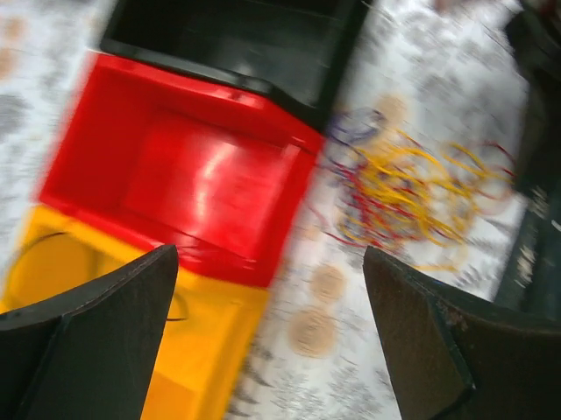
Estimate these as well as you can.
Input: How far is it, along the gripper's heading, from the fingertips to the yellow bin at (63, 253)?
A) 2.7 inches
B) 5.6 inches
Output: A) 2.7 inches
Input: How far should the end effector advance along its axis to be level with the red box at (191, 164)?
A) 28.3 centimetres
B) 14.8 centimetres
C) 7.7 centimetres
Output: B) 14.8 centimetres
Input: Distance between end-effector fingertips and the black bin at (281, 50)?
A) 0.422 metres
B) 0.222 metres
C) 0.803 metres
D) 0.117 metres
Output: B) 0.222 metres
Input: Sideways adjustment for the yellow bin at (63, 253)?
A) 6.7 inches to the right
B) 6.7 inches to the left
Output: B) 6.7 inches to the left
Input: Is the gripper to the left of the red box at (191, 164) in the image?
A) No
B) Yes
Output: A) No
